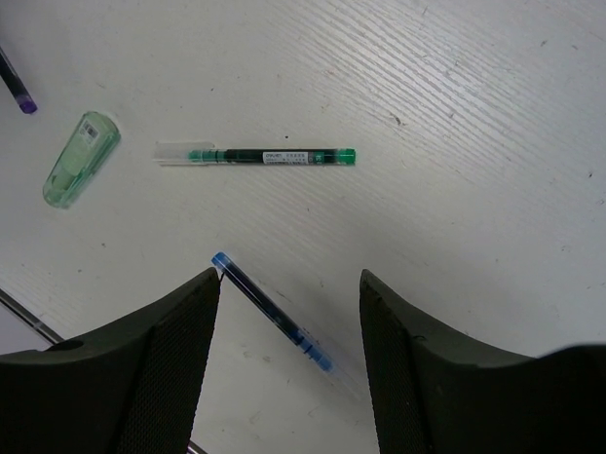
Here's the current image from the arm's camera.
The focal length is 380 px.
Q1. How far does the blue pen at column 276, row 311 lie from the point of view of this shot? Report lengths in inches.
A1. Approximately 10.6 in.

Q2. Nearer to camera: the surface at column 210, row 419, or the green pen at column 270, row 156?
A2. The green pen at column 270, row 156 is the nearer one.

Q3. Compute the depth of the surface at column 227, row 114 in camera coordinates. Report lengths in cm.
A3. That's 25.8 cm.

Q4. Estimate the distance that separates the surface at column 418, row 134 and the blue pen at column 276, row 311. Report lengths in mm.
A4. Roughly 150 mm in a straight line.

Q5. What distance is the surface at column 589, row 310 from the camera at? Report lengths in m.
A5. Close to 0.219 m.

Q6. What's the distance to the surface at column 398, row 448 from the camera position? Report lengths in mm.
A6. Around 85 mm.

